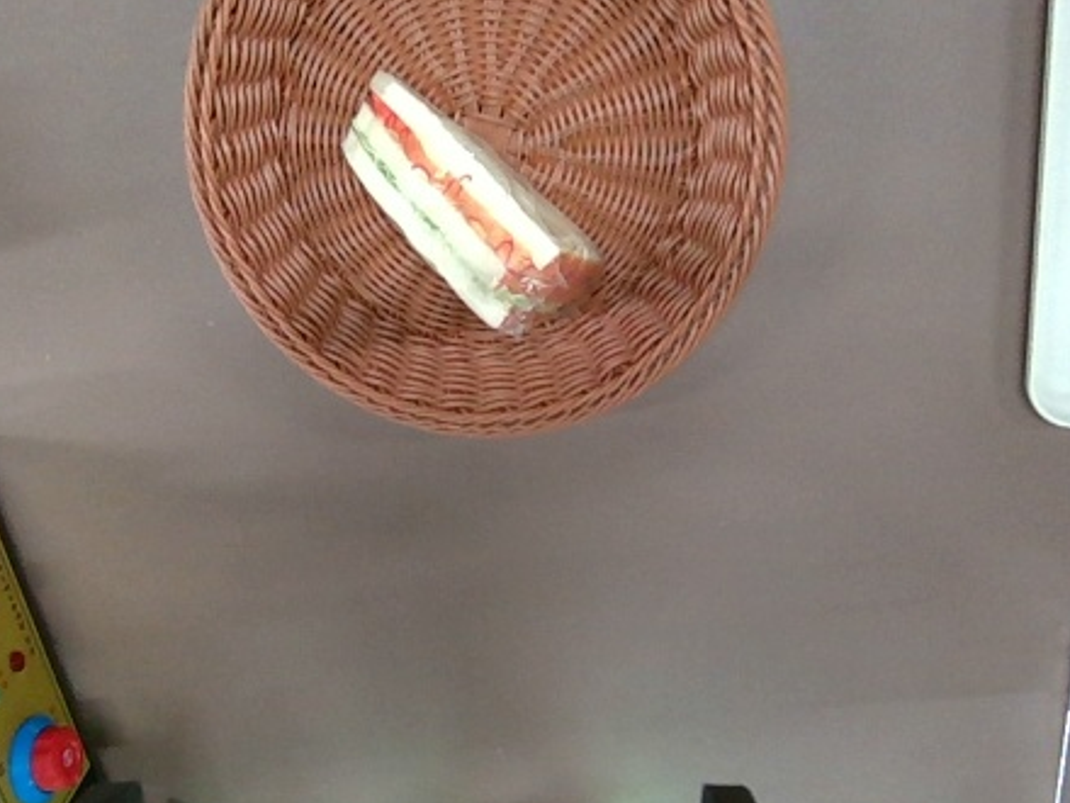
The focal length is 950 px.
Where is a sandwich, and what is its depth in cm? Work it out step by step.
Pixel: (463, 198)
Endpoints: (416, 252), (501, 161)
Apparent span = sqrt((501 - 416)**2 + (252 - 161)**2) = 125 px
True span ~ 5.7 cm
Distance = focal length * true span / apparent span = 950 * 5.7 / 125 = 43.3 cm
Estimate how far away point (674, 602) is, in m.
0.627
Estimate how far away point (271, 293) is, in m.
0.496
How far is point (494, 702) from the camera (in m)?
0.666
